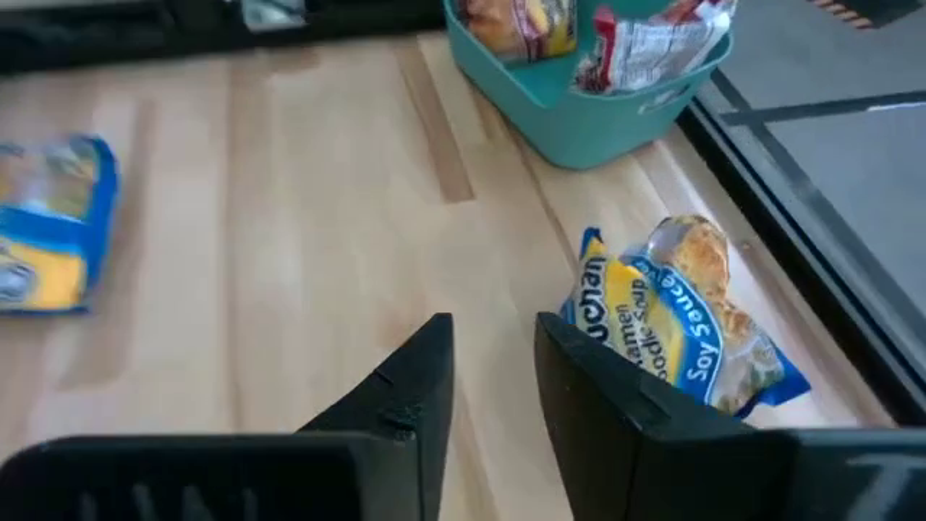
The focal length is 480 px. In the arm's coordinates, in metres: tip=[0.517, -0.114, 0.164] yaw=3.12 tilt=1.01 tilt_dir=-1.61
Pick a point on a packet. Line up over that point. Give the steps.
Packet: at (680, 319)
Spot straight below the gripper: (472, 485)
Gap right in the image ≈ 0.095 m
Gap up in the image ≈ 0.060 m
Image right, in the arm's axes = (cos(yaw), sin(yaw)) = (cos(3.12), sin(3.12)) = (-1.000, 0.022)
Image up, in the arm's axes = (-sin(yaw), cos(yaw)) = (-0.022, -1.000)
Move = gap right × image right + gap up × image up = 0.095 × (-1.000, 0.022) + 0.060 × (-0.022, -1.000) = (-0.096, -0.058) m
New position = tip + move = (0.517, -0.114) + (-0.096, -0.058) = (0.421, -0.172) m
Distance to move = √((-0.096)² + (-0.058)²) = 0.112 m
Lined up before the move (within 0.02 m)? 0.112 ≥ 0.02, so no
